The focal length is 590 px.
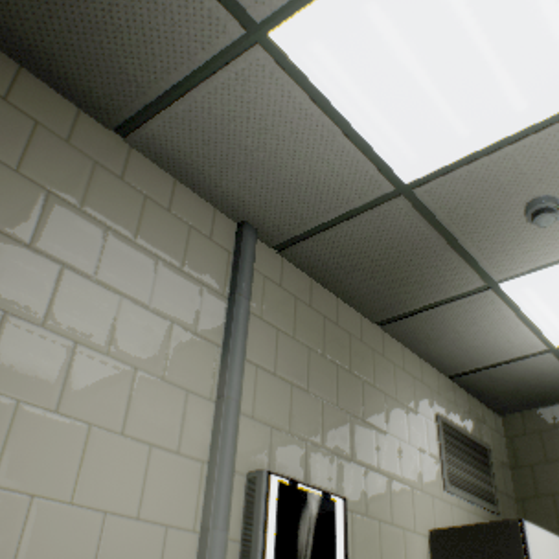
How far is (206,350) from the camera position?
2.52m

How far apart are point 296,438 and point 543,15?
2023mm

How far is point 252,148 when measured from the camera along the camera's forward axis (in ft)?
8.32

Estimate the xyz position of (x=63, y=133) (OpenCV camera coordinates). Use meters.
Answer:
(-0.81, -0.56, 2.32)

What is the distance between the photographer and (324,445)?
2920 mm

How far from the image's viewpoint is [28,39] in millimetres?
2173

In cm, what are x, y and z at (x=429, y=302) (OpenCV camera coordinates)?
(92, 14, 349)

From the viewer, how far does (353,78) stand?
7.22 feet

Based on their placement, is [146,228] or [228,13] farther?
[146,228]

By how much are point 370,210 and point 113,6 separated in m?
1.41

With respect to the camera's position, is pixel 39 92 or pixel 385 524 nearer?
pixel 39 92

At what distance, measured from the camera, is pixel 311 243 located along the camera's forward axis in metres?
3.07

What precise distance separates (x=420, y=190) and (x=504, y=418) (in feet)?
10.1

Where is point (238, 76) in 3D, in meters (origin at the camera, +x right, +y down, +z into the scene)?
(-0.15, -0.77, 2.23)

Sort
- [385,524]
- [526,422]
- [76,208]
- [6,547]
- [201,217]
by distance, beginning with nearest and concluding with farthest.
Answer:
1. [6,547]
2. [76,208]
3. [201,217]
4. [385,524]
5. [526,422]

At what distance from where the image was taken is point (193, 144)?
2.54 metres

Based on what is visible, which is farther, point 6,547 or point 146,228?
point 146,228

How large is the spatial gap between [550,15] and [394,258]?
58.1 inches

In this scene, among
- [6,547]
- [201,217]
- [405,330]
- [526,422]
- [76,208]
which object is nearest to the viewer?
[6,547]

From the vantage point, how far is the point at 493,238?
2943 mm

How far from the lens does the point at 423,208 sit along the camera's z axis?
9.21 feet

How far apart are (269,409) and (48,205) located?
50.0 inches

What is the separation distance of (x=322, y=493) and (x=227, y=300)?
3.16ft
